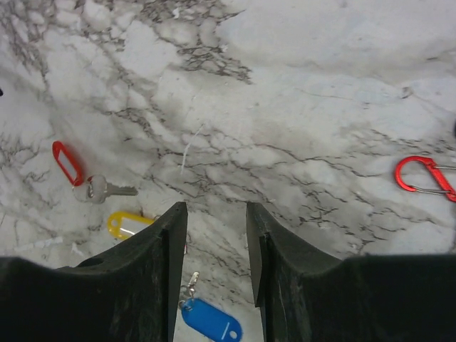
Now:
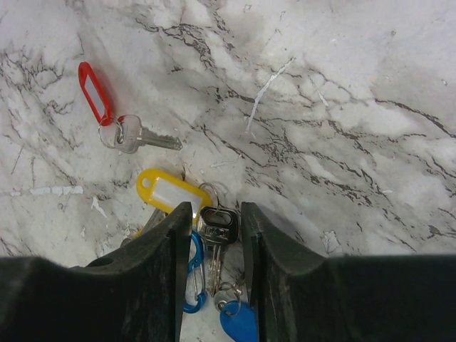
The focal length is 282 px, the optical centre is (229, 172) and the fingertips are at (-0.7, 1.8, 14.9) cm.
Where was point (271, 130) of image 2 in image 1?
[197, 172]
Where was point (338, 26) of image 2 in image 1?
[227, 103]
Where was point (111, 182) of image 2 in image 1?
[86, 228]
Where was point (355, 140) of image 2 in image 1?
[248, 170]
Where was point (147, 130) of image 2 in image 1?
[111, 184]
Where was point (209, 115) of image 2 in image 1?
[155, 168]
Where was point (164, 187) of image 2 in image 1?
[128, 224]
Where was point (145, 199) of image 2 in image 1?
[115, 235]
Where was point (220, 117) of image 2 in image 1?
[162, 168]
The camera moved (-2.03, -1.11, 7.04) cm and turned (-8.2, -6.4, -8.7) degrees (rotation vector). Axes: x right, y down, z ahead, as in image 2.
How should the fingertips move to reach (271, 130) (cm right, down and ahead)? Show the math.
Same point in image 1: (197, 172)
Lens distortion: small
With the camera's turn undone = (197, 172) rotated by (8.2, 6.4, 8.7) degrees = (232, 129)
Shift in x = 232 − 271 = -39 px
Pixels from centre = 232 − 229 = 3 px
Depth = (focal length × move right − pixels from centre × move ahead) ÷ shift = (282 × (-2.03) − 3 × 7.04) ÷ (-39) = (-572.46 − 21.12) ÷ (-39) = -593.58 ÷ (-39) = 15.2 cm
Right of the camera = (x − centre x) × depth ÷ focal length = (271 − 229) × 15.2 ÷ 282 = 2.3 cm
Down from the camera = (y − centre y) × depth ÷ focal length = (130 − 172) × 15.2 ÷ 282 = -2.3 cm
Offset = (right, down, depth) − fingertips = (2.3, -2.3, 15.2) − (-0.7, 1.8, 14.9) = (3.0, -4.1, 0.3) cm
Would closing now pinch that exact spot? no
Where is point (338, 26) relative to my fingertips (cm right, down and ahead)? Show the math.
Same point in image 1: (227, 103)
Lens distortion: small
With the camera's turn undone = (227, 103) rotated by (8.2, 6.4, 8.7) degrees = (273, 61)
Shift in x = 273 − 338 = -65 px
Pixels from centre = 273 − 229 = 44 px
Depth = (focal length × move right − pixels from centre × move ahead) ÷ shift = (282 × (-2.03) − 44 × 7.04) ÷ (-65) = (-572.46 − 309.76) ÷ (-65) = -882.22 ÷ (-65) = 13.6 cm
Right of the camera ≈ 5.4 cm
Down from the camera ≈ -7.1 cm
Offset = (right, down, depth) − fingertips = (5.4, -7.1, 13.6) − (-0.7, 1.8, 14.9) = (6.1, -8.9, -1.3) cm
Would closing now pinch that exact spot? no
